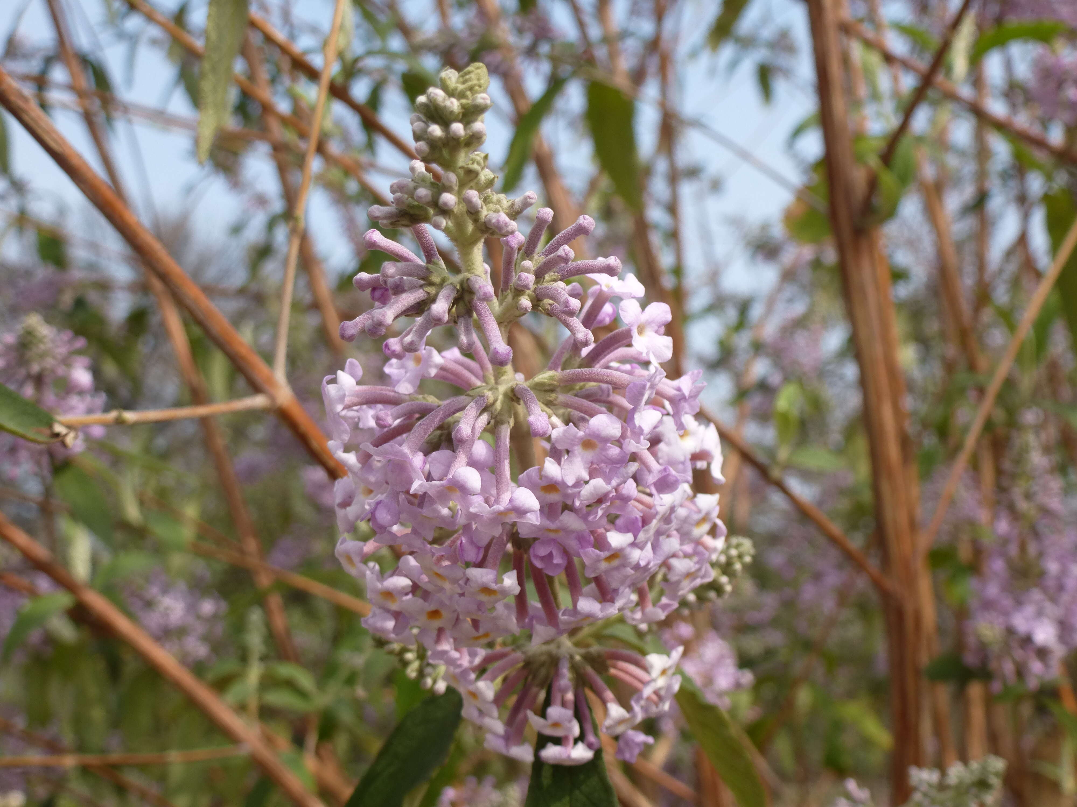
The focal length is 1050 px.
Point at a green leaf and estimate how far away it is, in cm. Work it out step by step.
Pixel: (615, 140)
Opposite edges: (600, 82), (633, 210)
Size in pixels = √((633 − 600)² + (210 − 82)²) = 132 px
True size ≈ 3.5 cm
Distance = focal length × true size ÷ size in pixels = 1050 × 3.5 ÷ 132 = 27.8 cm
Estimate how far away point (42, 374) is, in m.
0.304
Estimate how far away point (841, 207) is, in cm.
27.6
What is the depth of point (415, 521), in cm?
15.7
